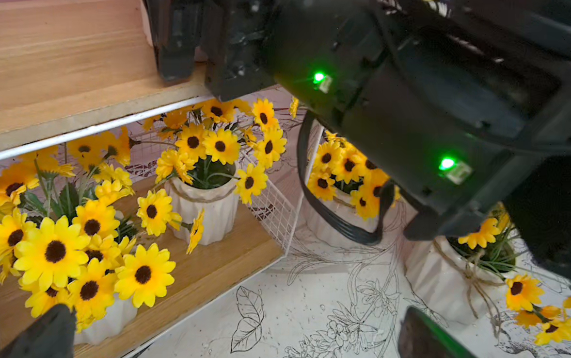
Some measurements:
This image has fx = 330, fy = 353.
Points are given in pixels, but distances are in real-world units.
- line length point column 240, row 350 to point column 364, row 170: 20.5 centimeters.
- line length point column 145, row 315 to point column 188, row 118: 18.8 centimeters.
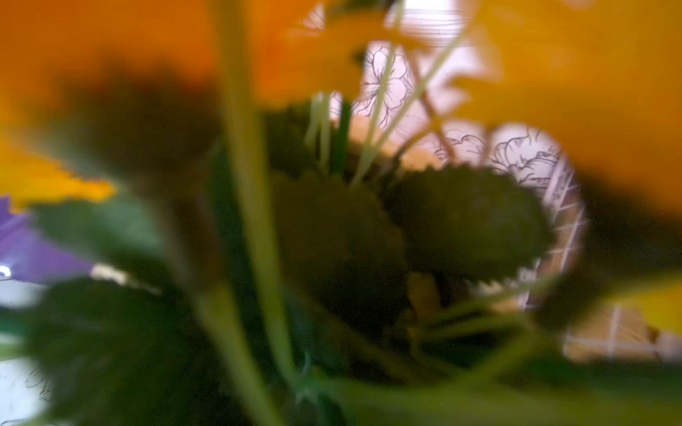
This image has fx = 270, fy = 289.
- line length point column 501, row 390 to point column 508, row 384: 0.4 centimeters.
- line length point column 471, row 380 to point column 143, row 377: 7.9 centimeters.
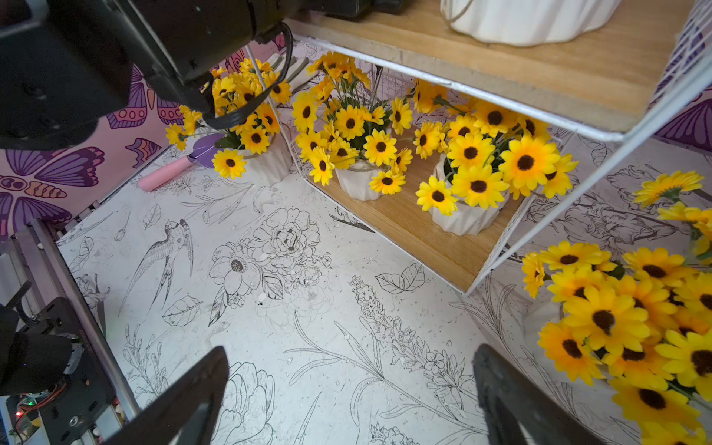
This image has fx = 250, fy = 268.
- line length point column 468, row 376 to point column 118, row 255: 55.5 centimeters.
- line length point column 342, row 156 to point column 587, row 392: 34.6 centimeters.
